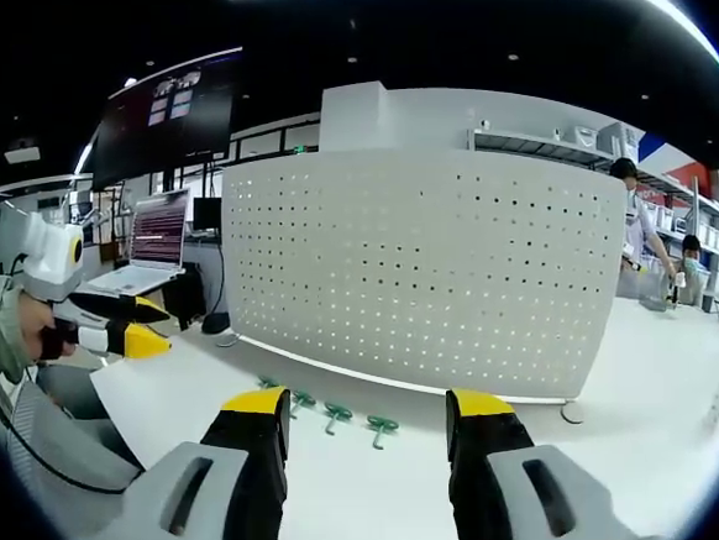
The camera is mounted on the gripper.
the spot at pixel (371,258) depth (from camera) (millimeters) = 379
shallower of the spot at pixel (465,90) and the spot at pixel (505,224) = spot at pixel (505,224)
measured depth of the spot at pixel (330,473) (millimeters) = 231
